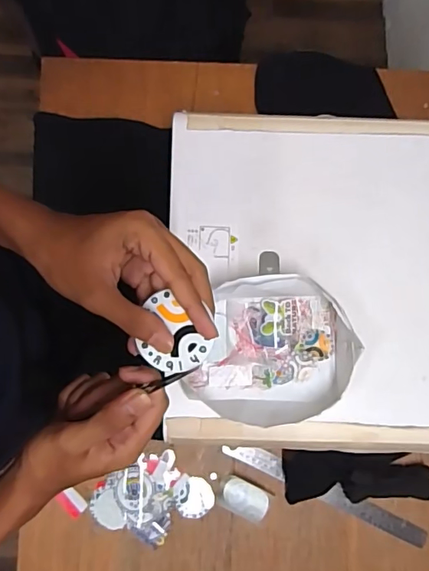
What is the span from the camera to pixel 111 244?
32.8 centimetres

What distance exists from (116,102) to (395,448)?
63.8 centimetres

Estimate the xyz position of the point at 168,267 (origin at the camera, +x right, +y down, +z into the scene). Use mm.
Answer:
(-32, -13, 326)

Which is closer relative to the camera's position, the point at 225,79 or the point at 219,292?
the point at 219,292

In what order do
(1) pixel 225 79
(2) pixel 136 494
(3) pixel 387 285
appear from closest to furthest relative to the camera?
(3) pixel 387 285, (2) pixel 136 494, (1) pixel 225 79

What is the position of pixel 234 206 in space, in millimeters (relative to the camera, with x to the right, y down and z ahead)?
(22, -97, 586)

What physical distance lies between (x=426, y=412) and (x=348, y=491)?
205mm

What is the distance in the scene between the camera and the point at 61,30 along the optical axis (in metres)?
1.026

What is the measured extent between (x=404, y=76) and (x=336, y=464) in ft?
2.019

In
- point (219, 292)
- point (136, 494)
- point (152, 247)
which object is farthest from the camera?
point (136, 494)

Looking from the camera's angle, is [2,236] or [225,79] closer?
[2,236]

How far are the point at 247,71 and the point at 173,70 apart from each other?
0.118m

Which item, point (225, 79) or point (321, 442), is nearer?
point (321, 442)

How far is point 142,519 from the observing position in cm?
68.5

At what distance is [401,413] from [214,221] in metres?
0.309

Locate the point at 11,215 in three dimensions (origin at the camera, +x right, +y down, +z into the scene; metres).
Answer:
(-0.148, -0.051, 0.341)

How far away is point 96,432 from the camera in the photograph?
33.5cm

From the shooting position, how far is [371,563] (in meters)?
0.713

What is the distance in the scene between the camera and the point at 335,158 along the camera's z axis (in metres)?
0.593

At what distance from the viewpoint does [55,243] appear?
0.334 m

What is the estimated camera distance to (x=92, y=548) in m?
0.685

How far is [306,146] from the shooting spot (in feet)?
1.953

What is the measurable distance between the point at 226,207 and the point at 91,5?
696 millimetres
